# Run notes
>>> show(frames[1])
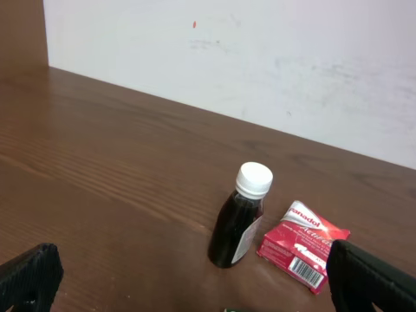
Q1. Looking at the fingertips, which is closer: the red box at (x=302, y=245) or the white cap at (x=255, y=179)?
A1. white cap

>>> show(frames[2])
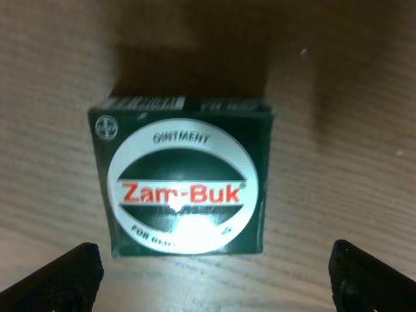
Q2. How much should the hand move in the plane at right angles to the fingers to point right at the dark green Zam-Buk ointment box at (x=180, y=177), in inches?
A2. left by 0.3 and up by 0.9

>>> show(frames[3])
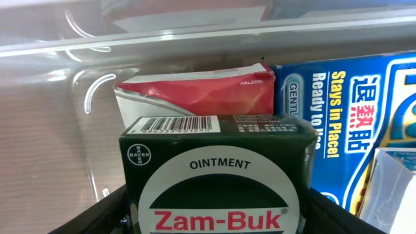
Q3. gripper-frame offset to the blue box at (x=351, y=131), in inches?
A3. right by 2.6, up by 0.9 and forward by 0.5

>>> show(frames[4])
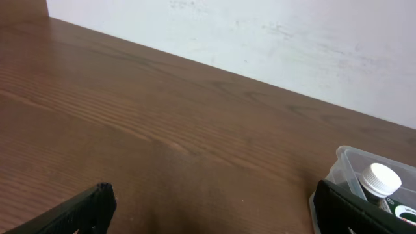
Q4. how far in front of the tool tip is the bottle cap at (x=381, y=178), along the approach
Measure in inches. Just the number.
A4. 3.6

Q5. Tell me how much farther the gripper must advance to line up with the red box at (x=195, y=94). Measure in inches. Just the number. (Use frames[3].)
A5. 0.5

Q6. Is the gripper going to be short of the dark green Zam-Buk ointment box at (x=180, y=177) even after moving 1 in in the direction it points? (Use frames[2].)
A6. Nope

